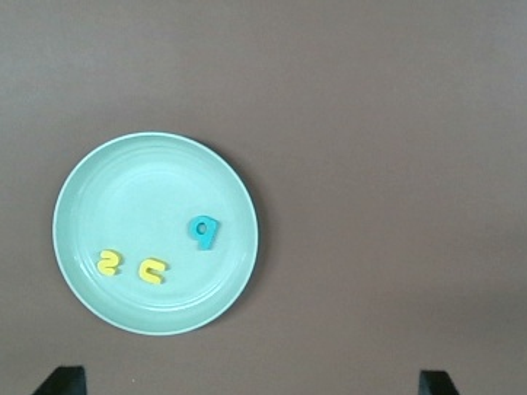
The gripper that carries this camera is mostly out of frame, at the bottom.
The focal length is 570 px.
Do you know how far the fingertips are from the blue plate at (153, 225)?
Distance is 16.3 inches.

